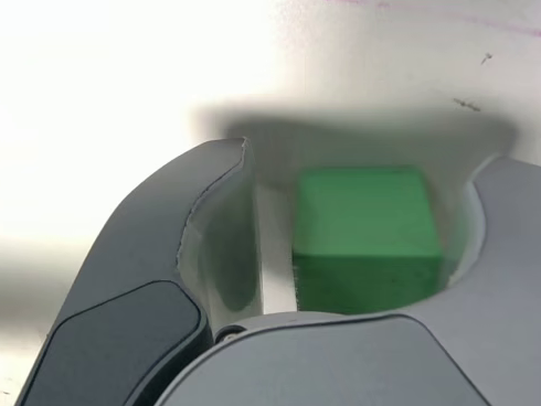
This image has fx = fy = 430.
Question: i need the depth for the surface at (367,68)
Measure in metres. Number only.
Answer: 0.124

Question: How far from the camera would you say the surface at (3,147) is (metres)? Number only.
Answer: 0.158

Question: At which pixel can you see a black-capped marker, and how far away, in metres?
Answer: can't see any black-capped marker

